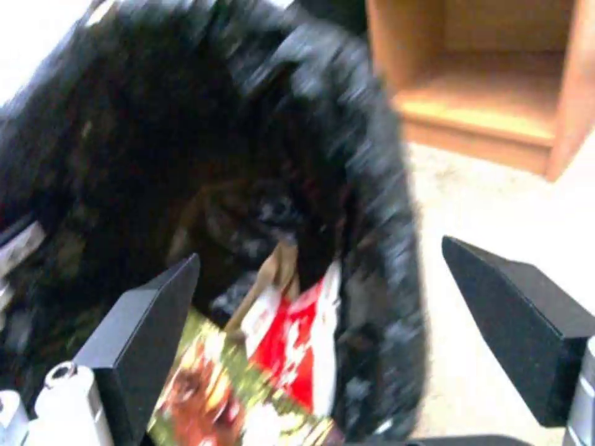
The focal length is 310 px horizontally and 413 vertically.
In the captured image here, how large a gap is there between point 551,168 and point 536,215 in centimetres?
8.4

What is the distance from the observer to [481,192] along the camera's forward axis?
0.573 meters

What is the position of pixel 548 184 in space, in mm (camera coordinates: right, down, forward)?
(445, -47, 540)

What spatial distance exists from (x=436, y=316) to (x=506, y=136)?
0.317m

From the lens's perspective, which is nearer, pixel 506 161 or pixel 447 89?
pixel 506 161

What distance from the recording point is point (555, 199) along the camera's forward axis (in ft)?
1.686

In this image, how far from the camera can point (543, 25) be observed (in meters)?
0.674

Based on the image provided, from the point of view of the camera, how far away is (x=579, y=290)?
41.0 centimetres

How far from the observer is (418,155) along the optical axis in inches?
27.68

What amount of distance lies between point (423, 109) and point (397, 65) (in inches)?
5.32

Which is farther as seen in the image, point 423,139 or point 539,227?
point 423,139

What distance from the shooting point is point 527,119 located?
562mm

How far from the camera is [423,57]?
0.833 m

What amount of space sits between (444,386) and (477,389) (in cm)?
3.7

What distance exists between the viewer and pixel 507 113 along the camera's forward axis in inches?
23.32

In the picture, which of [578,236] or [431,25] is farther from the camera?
[431,25]

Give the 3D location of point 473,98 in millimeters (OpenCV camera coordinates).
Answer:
(383, -199, 662)
